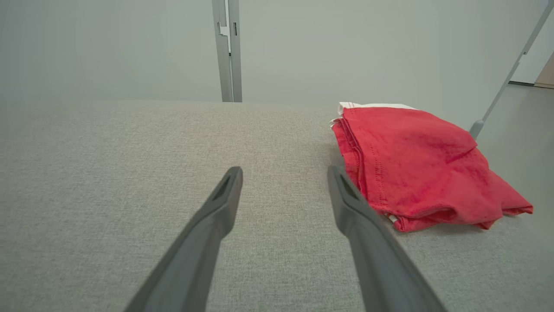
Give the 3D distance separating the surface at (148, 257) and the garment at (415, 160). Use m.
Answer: Estimated: 0.284 m.
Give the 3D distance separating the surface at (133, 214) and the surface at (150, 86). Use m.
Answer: Estimated: 0.632 m.
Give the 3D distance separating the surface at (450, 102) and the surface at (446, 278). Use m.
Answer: Estimated: 0.887 m.
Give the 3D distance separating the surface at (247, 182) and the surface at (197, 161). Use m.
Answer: Estimated: 0.077 m.
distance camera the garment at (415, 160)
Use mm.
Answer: Looks like 234 mm.
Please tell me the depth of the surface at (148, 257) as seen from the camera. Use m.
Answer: Maybe 0.183 m.
